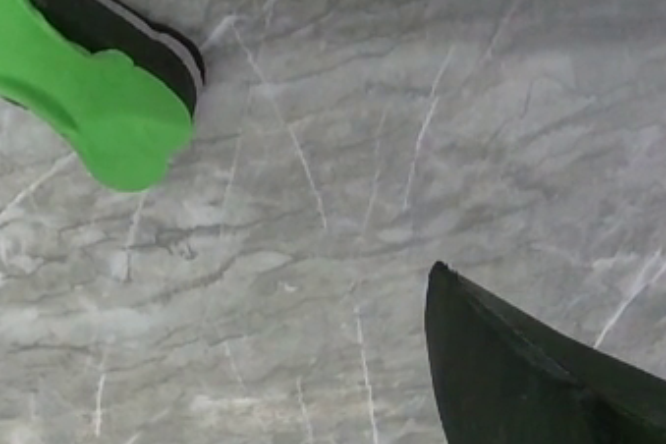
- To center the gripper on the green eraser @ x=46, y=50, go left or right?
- In the photo, the green eraser @ x=46, y=50 is found to the left of the gripper.
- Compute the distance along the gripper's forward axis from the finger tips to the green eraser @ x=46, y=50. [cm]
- Measured along the approach axis, the fingertips are short of the green eraser @ x=46, y=50 by 5.3 cm.
